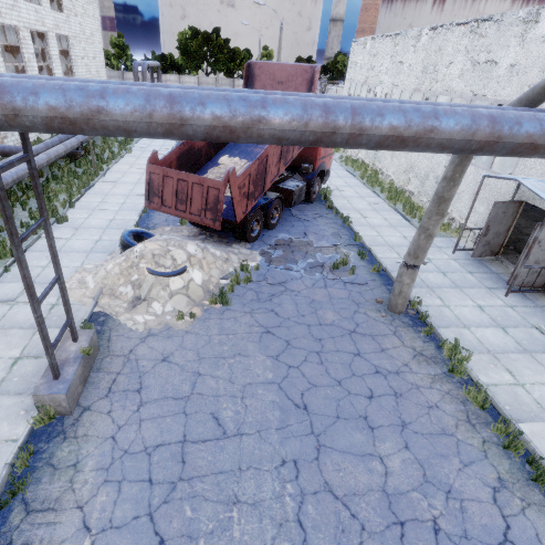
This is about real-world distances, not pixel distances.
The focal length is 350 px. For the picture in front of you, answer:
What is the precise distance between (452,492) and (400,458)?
86 centimetres

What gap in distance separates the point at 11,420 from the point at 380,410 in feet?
22.6

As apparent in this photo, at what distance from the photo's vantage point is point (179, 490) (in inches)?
210

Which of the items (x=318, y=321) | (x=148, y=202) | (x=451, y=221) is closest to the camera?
(x=318, y=321)

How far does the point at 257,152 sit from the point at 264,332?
819cm

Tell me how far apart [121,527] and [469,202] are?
1630 cm

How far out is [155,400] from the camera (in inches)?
264

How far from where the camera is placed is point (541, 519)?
18.5ft

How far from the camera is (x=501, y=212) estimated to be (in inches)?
508

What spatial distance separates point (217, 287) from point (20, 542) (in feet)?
22.4

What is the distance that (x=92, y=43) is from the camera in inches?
1402

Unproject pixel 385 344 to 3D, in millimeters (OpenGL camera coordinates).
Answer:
(2773, -1792, -8919)

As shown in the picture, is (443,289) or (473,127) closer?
(473,127)

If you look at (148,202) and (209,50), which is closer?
(148,202)

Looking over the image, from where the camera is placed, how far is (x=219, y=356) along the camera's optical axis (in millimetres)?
7949

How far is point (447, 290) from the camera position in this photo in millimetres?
11576

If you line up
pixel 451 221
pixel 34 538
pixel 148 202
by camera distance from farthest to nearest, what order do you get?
1. pixel 451 221
2. pixel 148 202
3. pixel 34 538

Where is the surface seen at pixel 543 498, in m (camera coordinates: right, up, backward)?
(4.38, -3.67, -5.94)

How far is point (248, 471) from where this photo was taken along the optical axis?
5726 mm

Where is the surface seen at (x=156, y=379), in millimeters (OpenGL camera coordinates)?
(-2421, -2233, -7170)

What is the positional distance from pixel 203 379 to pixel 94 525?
304 centimetres

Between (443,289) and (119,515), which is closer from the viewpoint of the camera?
(119,515)

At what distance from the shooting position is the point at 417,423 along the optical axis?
693cm
